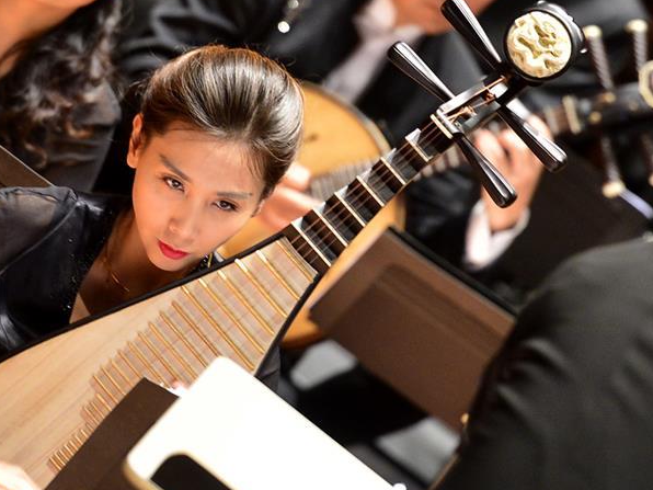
The white sheet music at pixel <271, 459> is at a depth of 161cm.
Along the camera's viewing axis, the wooden instrument body at pixel <329, 171> is 251cm out.
